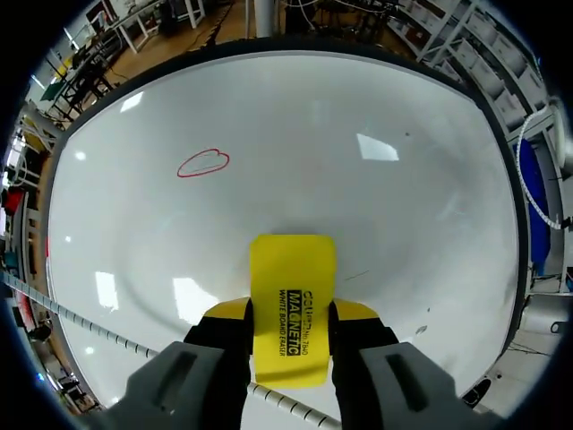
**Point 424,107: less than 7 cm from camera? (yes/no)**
no

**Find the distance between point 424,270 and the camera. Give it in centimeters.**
Roughly 13.5 cm.

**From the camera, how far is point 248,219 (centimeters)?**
Its depth is about 13.4 cm.

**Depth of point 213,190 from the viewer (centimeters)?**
Point 213,190 sits about 13.6 cm away.

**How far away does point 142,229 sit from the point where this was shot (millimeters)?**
128 mm from the camera.

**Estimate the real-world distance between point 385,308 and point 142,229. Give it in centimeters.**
It's about 21.7 cm.

